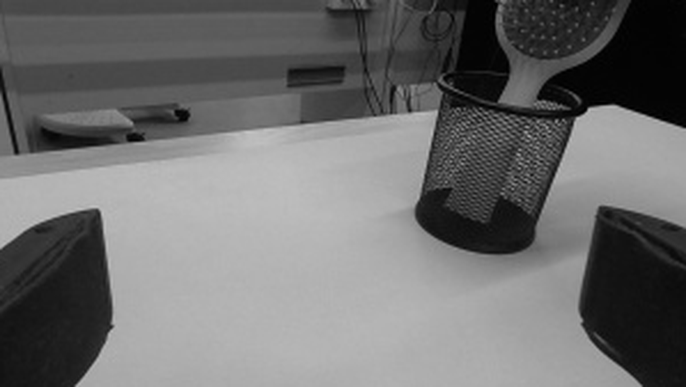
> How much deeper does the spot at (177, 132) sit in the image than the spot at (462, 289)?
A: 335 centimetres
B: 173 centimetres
B: 173 centimetres
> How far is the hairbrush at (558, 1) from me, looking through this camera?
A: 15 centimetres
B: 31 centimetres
B: 31 centimetres
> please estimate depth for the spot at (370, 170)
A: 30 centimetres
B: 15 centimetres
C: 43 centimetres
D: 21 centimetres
C: 43 centimetres
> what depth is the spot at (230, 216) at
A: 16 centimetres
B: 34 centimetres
B: 34 centimetres
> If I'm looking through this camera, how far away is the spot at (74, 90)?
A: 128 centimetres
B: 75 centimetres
A: 128 centimetres
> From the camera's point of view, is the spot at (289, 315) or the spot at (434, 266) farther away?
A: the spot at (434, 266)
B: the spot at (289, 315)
A: the spot at (434, 266)
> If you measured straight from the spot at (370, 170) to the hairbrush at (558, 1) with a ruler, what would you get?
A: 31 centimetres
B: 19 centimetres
B: 19 centimetres
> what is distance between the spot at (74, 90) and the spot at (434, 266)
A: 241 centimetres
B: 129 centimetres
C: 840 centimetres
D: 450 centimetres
B: 129 centimetres
